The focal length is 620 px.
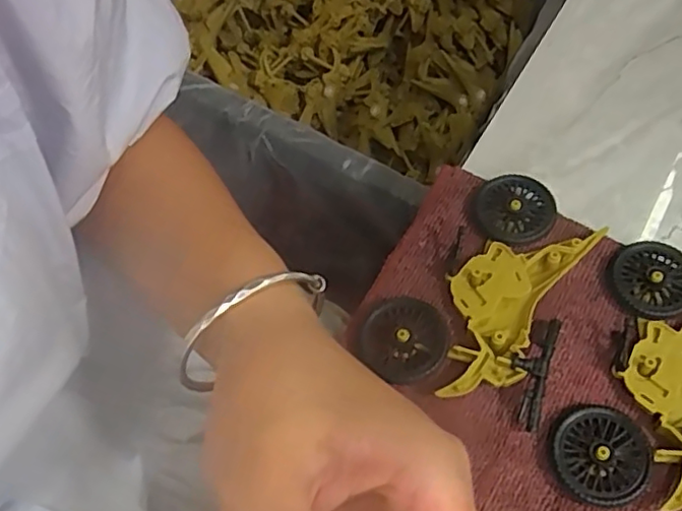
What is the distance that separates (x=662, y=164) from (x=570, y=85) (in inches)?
2.63

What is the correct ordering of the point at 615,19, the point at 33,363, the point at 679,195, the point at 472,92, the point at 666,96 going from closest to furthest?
the point at 33,363, the point at 679,195, the point at 666,96, the point at 615,19, the point at 472,92

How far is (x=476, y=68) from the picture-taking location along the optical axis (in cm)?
63.4

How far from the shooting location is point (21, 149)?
217 millimetres

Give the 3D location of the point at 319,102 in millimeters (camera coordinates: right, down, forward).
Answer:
(-23, -171, 688)

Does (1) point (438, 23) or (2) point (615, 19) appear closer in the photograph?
(2) point (615, 19)

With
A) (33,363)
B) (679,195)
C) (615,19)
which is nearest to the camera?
(33,363)

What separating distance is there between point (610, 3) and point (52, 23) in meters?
0.31

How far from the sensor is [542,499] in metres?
0.23

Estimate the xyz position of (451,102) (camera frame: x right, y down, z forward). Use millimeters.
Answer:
(121, -166, 657)

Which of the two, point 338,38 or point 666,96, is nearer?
point 666,96

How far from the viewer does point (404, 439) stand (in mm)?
165

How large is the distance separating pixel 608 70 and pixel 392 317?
19.3 centimetres

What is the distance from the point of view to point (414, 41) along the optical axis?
0.71 meters

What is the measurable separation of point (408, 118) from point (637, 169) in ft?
1.25

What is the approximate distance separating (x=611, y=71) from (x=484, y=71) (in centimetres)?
31.8

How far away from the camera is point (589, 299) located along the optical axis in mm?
267

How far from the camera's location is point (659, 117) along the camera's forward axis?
31.3 centimetres

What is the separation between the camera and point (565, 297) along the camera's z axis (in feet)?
0.88

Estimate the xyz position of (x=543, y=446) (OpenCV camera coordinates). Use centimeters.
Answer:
(8.1, 7.7, 24.2)

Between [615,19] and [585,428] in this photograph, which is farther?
[615,19]

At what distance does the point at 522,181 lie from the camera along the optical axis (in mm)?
289
